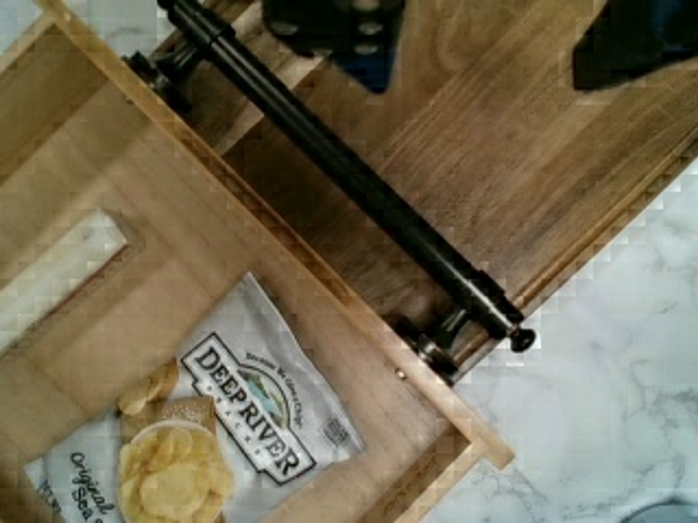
(1) If I'm looking through this camera, how far away is the point at (177, 397)?
Solution: 409 millimetres.
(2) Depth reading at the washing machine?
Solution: No washing machine in this image.
(3) How far off is the point at (659, 395) from whoever took this picture?
Solution: 438 millimetres.
(4) Find the chip bag and give the pixel.
Solution: (206, 434)
(5) Compute the depth of the handle at (347, 173) in camera coordinates.
Solution: 387 millimetres.
(6) What is the distance between the small pale block at (42, 286) and the point at (35, 175), measured point to point?
Solution: 88 millimetres.
